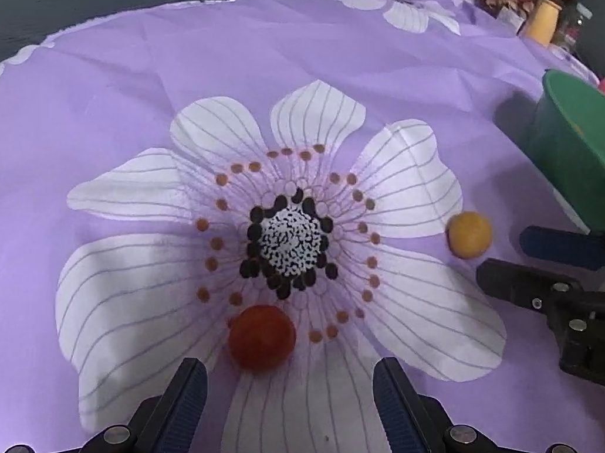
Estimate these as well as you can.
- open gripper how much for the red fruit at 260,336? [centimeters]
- 3 centimeters
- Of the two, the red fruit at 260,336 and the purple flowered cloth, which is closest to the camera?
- the red fruit
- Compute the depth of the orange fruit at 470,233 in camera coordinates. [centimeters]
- 18 centimeters
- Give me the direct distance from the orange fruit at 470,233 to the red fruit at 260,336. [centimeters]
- 13 centimeters
